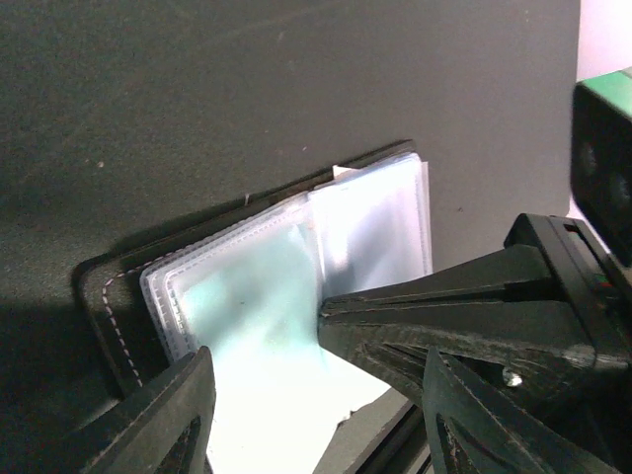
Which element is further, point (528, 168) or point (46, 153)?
point (528, 168)

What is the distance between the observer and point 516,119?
334 millimetres

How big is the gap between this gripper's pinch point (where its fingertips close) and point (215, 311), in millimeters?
32

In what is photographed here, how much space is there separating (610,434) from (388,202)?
0.343 ft

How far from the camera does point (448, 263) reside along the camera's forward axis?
247mm

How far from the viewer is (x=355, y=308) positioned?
0.438 feet

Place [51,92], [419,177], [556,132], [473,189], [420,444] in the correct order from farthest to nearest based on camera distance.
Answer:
1. [556,132]
2. [473,189]
3. [420,444]
4. [419,177]
5. [51,92]

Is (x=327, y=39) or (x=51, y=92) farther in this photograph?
(x=327, y=39)

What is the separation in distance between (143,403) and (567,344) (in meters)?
0.108

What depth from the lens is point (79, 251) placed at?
0.087 meters

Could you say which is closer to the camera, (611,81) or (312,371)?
(611,81)

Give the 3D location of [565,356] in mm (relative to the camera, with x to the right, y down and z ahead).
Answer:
(68, 32, 105)

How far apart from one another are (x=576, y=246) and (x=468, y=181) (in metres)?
0.126

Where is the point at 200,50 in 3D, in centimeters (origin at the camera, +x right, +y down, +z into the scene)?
(-3.2, -5.2, 10.5)

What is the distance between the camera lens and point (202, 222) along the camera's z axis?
11.1 cm

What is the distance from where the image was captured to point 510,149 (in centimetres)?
32.5

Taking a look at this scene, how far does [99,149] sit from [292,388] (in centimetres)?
9.1

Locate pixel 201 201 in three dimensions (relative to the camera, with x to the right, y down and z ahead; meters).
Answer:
(-0.033, -0.011, 0.110)

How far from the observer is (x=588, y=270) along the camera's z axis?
0.429 ft

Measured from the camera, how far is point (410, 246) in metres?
0.180

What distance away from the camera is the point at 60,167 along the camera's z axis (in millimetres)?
83

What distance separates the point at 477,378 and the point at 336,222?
78 millimetres

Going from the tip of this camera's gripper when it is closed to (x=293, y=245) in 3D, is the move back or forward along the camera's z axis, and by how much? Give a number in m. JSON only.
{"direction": "forward", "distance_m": 0.029}

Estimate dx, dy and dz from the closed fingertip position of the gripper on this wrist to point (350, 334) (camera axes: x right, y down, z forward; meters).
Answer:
(0.011, -0.001, 0.035)

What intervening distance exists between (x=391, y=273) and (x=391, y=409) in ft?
0.272

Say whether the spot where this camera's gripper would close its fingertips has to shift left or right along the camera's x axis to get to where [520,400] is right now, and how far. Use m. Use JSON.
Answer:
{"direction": "right", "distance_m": 0.063}

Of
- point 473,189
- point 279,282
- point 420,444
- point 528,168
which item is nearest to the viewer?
point 279,282
